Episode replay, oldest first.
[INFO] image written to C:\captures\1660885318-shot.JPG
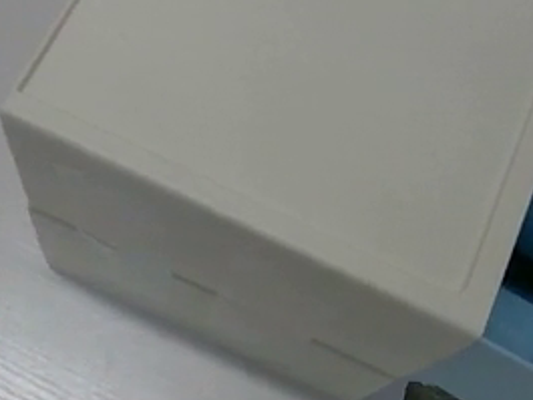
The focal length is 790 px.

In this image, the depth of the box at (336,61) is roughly 28 centimetres.
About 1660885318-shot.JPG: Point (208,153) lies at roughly 26 centimetres from the camera.
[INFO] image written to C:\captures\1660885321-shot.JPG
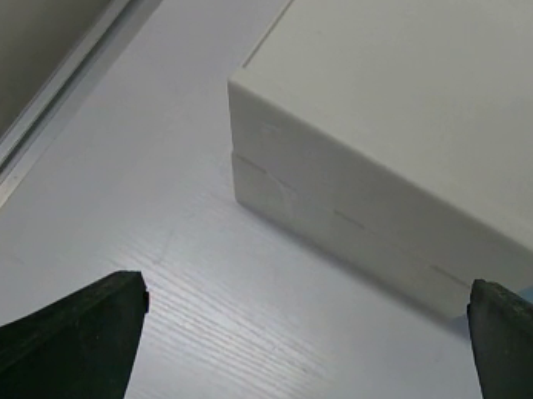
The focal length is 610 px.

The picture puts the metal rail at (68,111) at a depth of 44 centimetres.
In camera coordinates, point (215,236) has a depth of 41 centimetres.
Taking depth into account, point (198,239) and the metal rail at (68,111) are 13 centimetres apart.
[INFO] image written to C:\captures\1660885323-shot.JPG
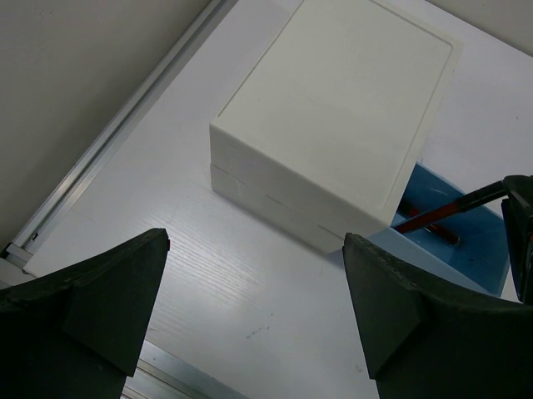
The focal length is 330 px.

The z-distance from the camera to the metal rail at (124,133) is 43 centimetres.
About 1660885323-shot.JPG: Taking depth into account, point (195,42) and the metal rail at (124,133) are 18 centimetres apart.
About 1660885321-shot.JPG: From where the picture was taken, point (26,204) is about 41 centimetres away.
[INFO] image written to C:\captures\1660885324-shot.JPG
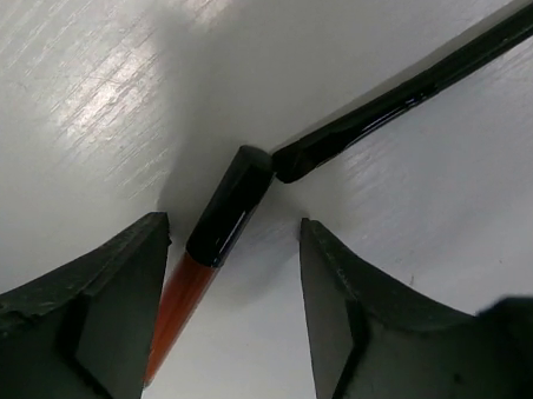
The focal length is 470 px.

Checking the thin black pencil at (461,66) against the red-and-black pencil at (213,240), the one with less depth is the thin black pencil.
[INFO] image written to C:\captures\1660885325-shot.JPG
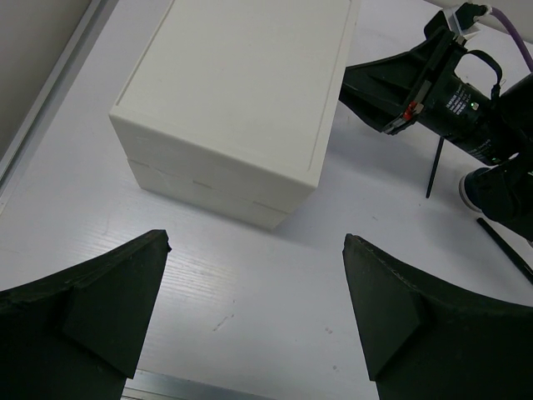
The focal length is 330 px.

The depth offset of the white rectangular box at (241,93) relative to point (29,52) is -14 centimetres.
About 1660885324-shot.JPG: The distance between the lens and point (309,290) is 12 centimetres.
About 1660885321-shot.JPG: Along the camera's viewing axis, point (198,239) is 41 centimetres out.
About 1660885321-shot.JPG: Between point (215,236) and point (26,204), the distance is 13 centimetres.
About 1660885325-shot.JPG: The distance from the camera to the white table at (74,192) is 37 centimetres.
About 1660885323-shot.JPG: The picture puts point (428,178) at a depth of 30 centimetres.
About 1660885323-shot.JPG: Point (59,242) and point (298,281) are 28 centimetres apart.
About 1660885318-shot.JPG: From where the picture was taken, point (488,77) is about 28 centimetres away.
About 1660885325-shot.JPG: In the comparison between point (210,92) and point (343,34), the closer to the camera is point (210,92).
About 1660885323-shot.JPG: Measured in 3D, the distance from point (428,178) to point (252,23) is 37 centimetres.
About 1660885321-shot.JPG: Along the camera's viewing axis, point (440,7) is 28 centimetres out.
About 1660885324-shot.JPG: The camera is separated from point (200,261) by 16 centimetres.
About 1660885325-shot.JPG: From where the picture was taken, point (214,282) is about 37 centimetres away.
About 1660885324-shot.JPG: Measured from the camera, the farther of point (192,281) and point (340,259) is point (192,281).
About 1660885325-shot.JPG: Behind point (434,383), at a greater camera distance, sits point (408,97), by 25 centimetres.
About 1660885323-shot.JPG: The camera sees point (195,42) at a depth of 49 centimetres.
